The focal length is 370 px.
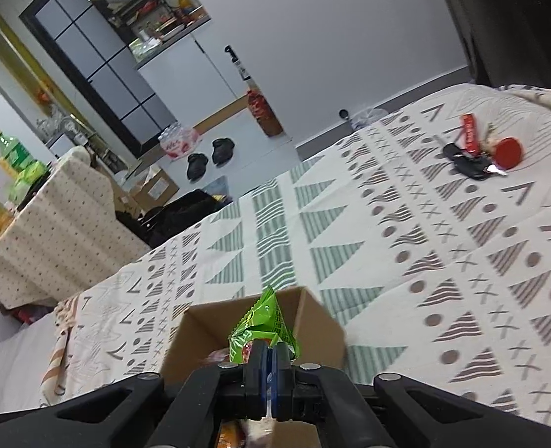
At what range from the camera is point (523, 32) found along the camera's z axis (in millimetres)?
466

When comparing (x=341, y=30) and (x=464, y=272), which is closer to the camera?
(x=464, y=272)

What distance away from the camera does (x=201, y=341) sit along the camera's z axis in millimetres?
384

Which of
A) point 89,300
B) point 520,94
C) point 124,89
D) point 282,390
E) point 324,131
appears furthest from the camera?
point 124,89

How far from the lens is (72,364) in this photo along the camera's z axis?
0.640 meters

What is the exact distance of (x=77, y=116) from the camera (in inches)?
119.87

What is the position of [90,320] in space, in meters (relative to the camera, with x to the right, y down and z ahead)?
(-0.410, 0.206, 0.725)

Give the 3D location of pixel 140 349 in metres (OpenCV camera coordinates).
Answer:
(-0.225, 0.204, 0.560)

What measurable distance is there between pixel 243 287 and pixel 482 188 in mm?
358

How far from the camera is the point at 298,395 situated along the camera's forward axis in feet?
0.295

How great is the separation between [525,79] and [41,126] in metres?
3.361

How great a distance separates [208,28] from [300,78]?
4.250 feet

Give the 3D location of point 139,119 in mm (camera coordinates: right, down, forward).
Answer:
(-1277, -1014, 3251)

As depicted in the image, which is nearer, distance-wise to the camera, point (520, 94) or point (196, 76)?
point (520, 94)

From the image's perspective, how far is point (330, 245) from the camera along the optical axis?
0.493 metres

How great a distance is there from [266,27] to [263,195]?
1.030 meters

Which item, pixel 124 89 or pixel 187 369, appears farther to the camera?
pixel 124 89

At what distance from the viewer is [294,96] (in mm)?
1578

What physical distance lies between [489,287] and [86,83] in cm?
355.2

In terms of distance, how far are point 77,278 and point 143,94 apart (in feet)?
8.560

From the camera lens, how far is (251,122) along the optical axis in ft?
7.930

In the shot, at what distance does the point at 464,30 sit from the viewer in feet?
4.278

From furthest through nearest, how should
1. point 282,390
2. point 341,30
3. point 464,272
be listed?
point 341,30, point 464,272, point 282,390
